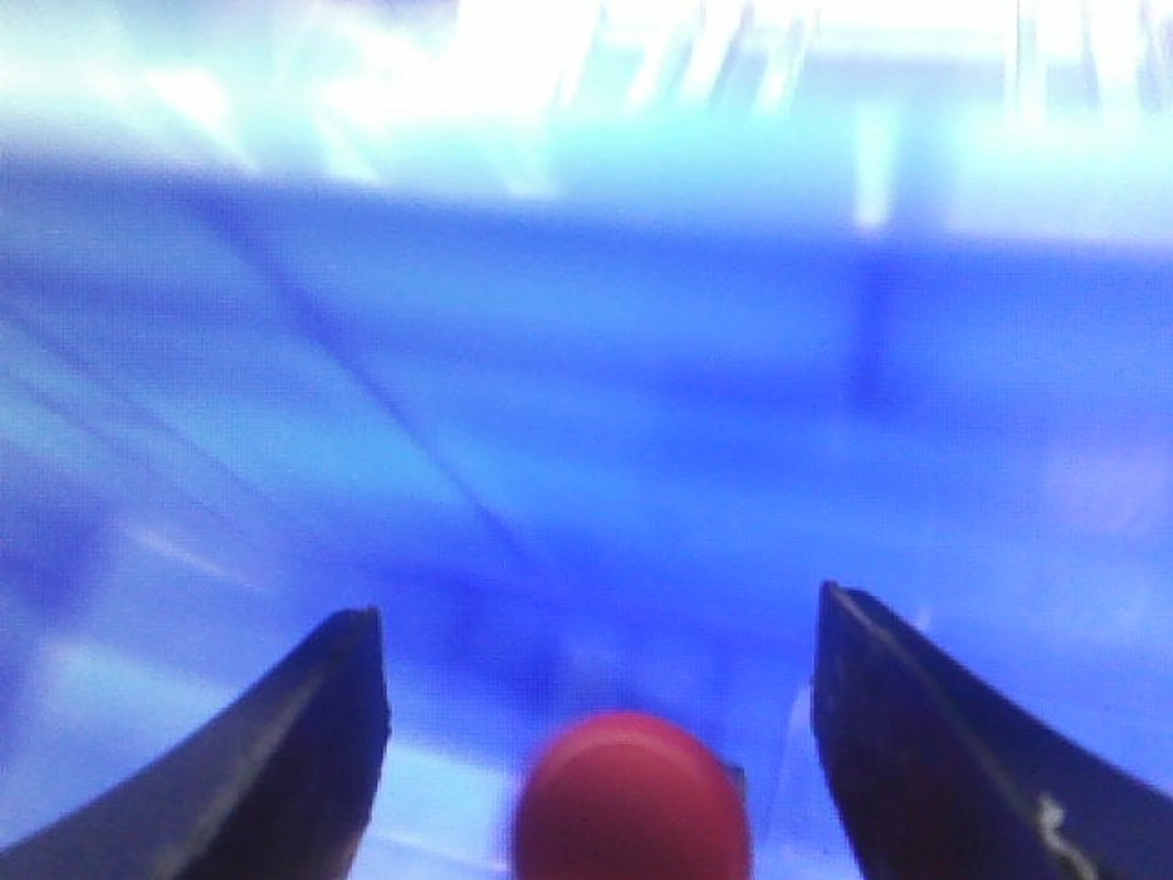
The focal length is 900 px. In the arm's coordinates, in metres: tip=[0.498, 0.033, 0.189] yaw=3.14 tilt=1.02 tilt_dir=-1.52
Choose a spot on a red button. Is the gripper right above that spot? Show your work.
Red button: at (625, 802)
Going straight down, the gripper lands at: (626, 764)
Gap right in the image: about -0.001 m
Gap up in the image: about -0.005 m
Image right, in the arm's axes = (cos(yaw), sin(yaw)) = (cos(3.14), sin(3.14)) = (-1.000, 0.002)
Image up, in the arm's axes = (-sin(yaw), cos(yaw)) = (-0.002, -1.000)
Move = gap right * image right + gap up * image up = -0.001 * (-1.000, 0.002) + (-0.005) * (-0.002, -1.000) = (0.001, 0.005) m
Target = tip + move = (0.498, 0.033) + (0.001, 0.005) = (0.499, 0.038) m
Length of the move = sqrt(0.001^2 + 0.005^2) = 0.005 m
Lined up (within 0.02 m)? 0.005 < 0.02, so yes
